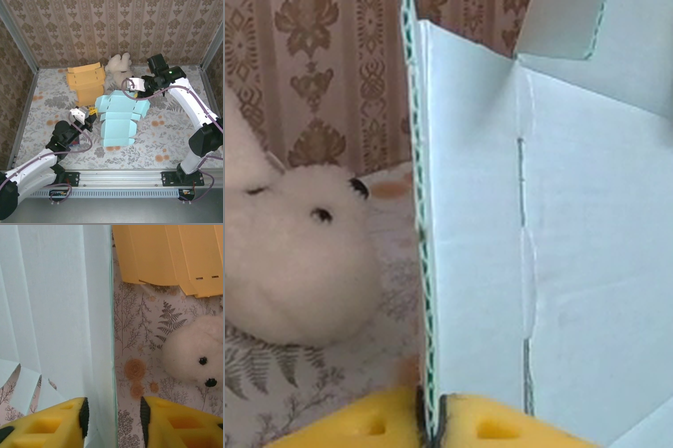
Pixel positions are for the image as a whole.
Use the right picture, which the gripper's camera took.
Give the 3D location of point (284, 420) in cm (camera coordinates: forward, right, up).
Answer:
(40.9, -9.6, -11.4)

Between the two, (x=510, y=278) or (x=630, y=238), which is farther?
(x=630, y=238)

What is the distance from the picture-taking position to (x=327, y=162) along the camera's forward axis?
708 mm

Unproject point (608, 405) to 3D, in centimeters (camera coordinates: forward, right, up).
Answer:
(19.3, 4.3, -4.9)

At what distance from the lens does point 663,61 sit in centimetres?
21.8

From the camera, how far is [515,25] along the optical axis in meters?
0.817

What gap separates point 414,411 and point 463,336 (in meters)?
0.042

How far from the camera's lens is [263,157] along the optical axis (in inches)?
19.50

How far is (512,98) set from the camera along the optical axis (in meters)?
0.150

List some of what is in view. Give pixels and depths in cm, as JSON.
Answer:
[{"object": "box", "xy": [608, 192], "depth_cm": 19.4}]

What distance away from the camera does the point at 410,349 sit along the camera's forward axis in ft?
1.536

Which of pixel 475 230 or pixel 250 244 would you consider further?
pixel 250 244

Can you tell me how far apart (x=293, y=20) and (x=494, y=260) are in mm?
543

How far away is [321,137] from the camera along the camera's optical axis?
0.692 metres

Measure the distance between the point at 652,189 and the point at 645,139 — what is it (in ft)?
0.053

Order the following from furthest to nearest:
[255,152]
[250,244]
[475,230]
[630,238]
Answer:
[255,152] > [250,244] > [630,238] > [475,230]

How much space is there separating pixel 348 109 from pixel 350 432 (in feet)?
2.112

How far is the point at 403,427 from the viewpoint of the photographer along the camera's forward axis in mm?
81
